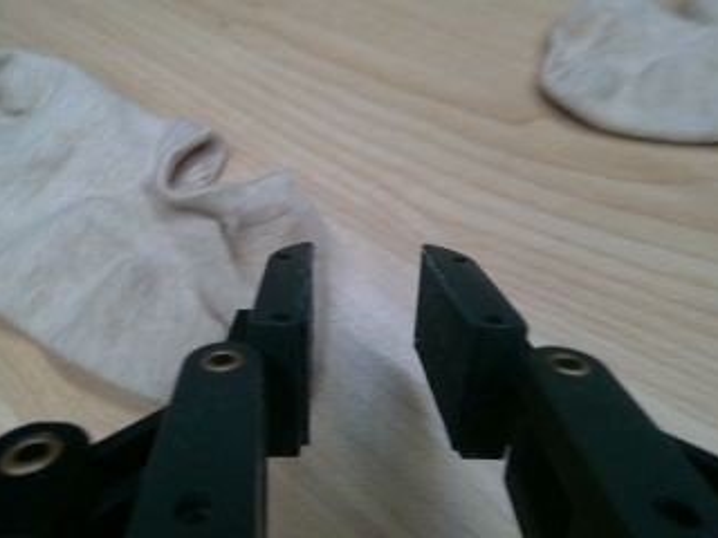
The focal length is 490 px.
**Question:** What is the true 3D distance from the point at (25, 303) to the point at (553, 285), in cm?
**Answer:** About 14.0 cm.

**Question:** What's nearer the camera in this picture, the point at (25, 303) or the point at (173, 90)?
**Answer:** The point at (25, 303).

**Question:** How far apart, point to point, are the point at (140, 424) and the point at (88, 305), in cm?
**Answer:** About 7.2 cm.

